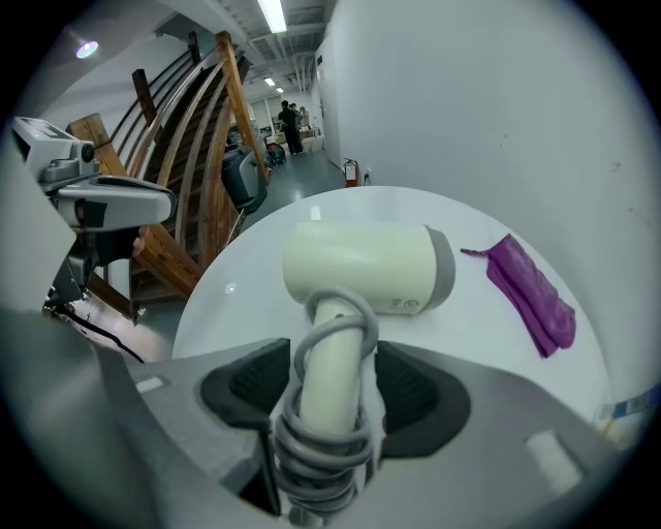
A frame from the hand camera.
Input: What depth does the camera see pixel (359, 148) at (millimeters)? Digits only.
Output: 1287
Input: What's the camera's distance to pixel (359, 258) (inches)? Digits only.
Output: 3.7
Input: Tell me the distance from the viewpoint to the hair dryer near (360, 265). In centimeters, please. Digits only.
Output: 9.3
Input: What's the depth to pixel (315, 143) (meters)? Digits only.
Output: 4.202
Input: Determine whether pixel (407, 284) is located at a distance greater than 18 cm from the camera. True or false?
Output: false
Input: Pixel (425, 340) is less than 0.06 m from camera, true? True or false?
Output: false
